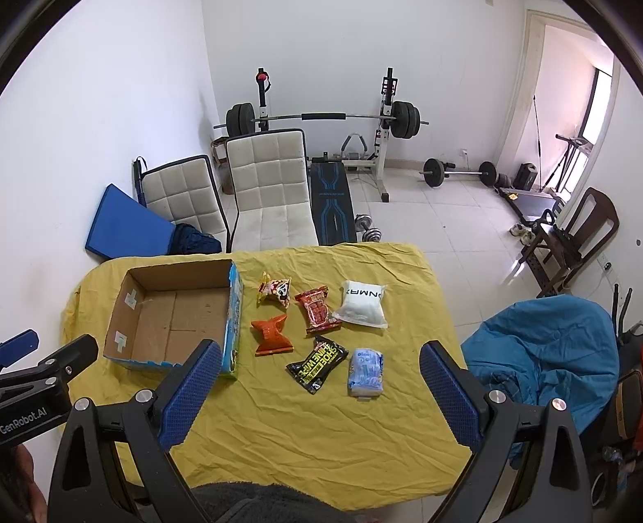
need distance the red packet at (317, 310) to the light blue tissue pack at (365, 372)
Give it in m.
0.183
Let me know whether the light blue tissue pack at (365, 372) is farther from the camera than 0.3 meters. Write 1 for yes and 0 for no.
1
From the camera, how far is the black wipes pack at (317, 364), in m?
0.500
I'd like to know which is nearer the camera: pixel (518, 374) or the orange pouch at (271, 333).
orange pouch at (271, 333)
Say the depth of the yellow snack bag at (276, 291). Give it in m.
0.606
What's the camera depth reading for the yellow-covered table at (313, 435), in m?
0.403
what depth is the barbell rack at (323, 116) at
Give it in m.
1.735
